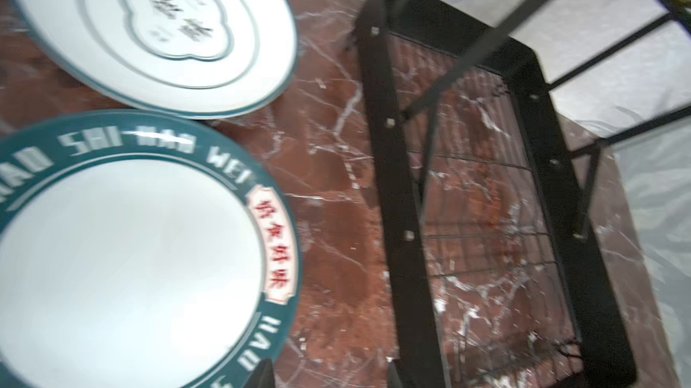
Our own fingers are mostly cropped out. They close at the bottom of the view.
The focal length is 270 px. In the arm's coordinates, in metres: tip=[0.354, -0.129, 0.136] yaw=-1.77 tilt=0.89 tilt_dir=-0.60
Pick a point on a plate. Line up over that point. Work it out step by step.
Plate: at (192, 53)
Where the gripper would land: (269, 348)
Offset right in the picture: about -0.082 m
Offset up in the picture: about 0.224 m
Picture right, in the arm's axes = (cos(yaw), sin(yaw)) = (cos(-1.77), sin(-1.77)) = (-0.198, -0.980)
Picture up, in the arm's axes = (-sin(yaw), cos(yaw)) = (0.980, -0.198)
Move = offset right * picture right + offset up * picture up = -0.082 * (-0.198, -0.980) + 0.224 * (0.980, -0.198) = (0.236, 0.036) m
Target = tip + move = (0.354, -0.129) + (0.236, 0.036) = (0.590, -0.093) m
Distance to move = sqrt(0.236^2 + 0.036^2) = 0.239 m
Already lined up (within 0.02 m)? 0.239 >= 0.02, so no
